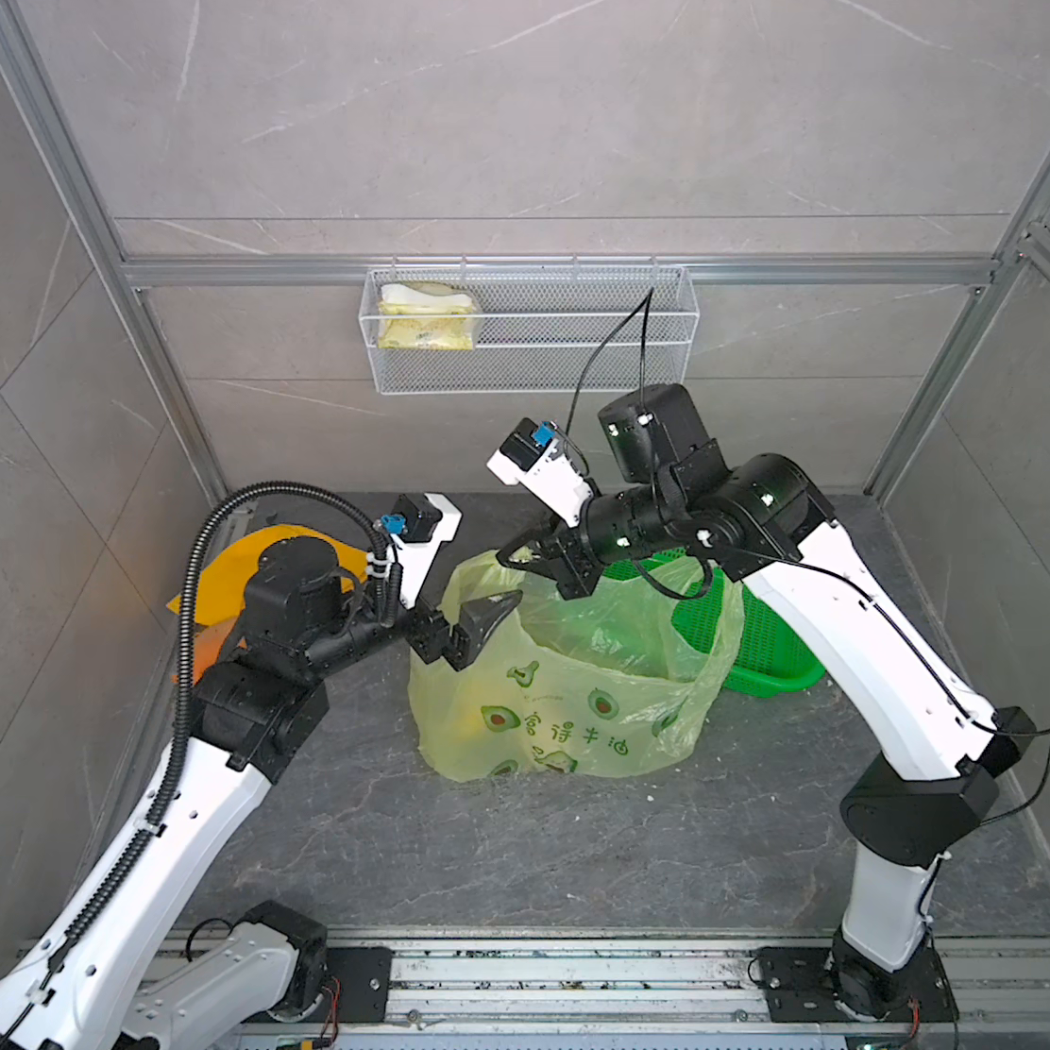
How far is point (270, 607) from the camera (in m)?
0.473
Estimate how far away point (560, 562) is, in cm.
56.2
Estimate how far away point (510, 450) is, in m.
0.561
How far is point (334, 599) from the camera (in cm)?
51.2
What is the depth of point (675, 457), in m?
0.495
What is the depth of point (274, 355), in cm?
105.2
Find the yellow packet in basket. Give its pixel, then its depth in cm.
(401, 325), 88.0 cm
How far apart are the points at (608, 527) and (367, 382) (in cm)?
52.3
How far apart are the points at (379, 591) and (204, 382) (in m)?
0.713
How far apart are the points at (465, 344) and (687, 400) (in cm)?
44.5
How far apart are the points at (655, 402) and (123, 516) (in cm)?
82.1
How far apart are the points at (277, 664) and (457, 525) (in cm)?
17.4
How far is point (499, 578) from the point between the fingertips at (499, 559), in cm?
2.0
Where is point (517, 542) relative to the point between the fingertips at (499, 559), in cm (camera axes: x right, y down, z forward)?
1.7, -1.6, -3.4
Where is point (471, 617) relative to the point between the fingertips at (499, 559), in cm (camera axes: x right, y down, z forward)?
-2.1, 4.6, -9.0
